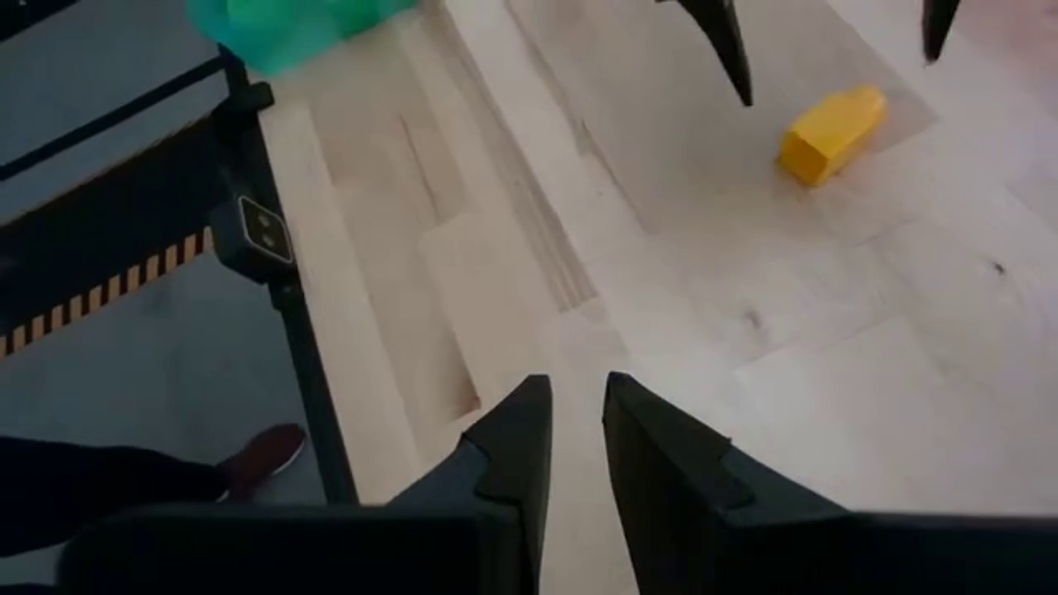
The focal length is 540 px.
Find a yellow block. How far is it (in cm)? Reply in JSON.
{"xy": [824, 139], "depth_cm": 30.3}
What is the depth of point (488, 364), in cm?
33.5
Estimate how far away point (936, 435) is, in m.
0.268
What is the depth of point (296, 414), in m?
1.278
